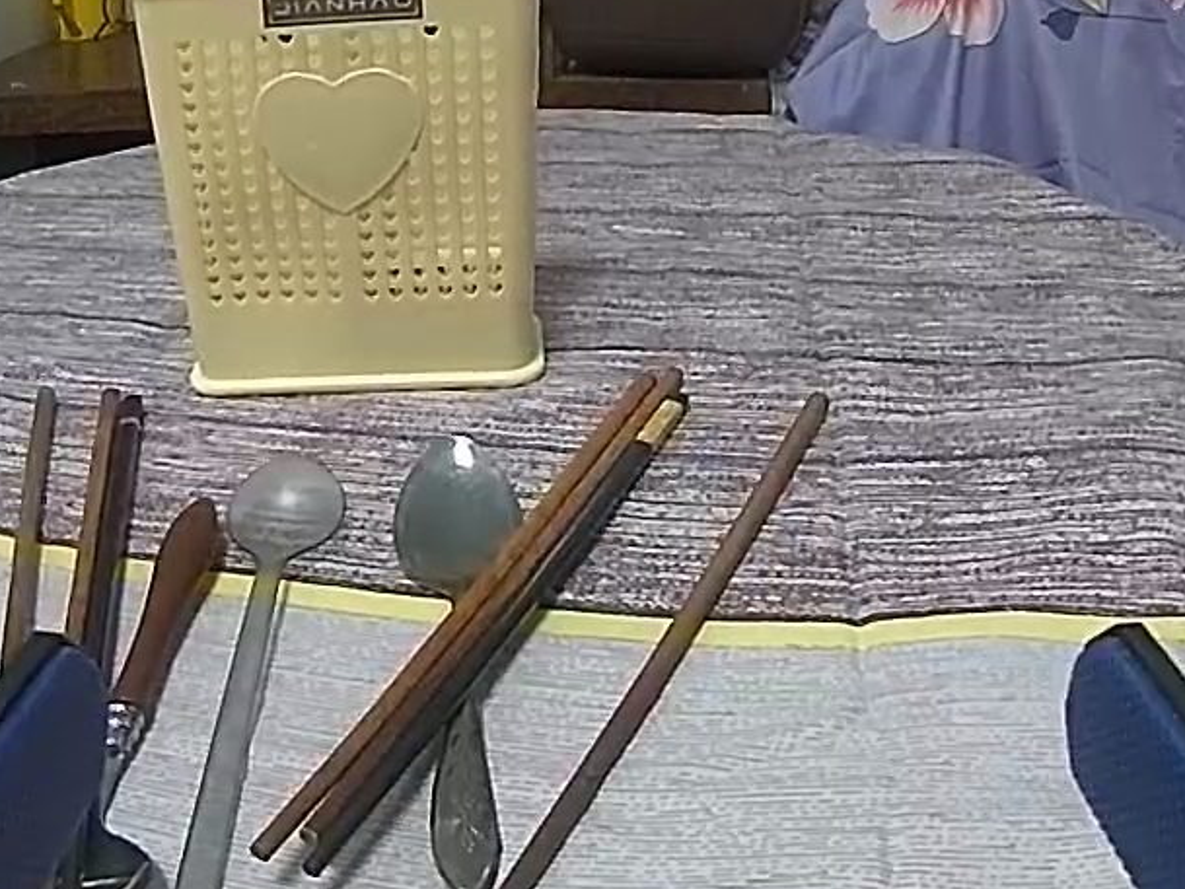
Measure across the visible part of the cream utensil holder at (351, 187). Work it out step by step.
Real size: about 13.0 cm
Edges: (164, 177), (531, 160)
Apparent size = sqrt((531 - 164)^2 + (177 - 160)^2) = 367 px
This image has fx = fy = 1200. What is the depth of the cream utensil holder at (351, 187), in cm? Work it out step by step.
Distance = focal length * real size / apparent size = 1200 * 13.0 / 367 = 42.5 cm
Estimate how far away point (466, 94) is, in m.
0.398
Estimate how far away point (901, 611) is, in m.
0.307
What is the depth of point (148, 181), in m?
0.697
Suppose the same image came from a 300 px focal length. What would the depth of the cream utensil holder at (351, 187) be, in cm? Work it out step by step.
Distance = focal length * real size / apparent size = 300 * 13.0 / 367 = 10.6 cm
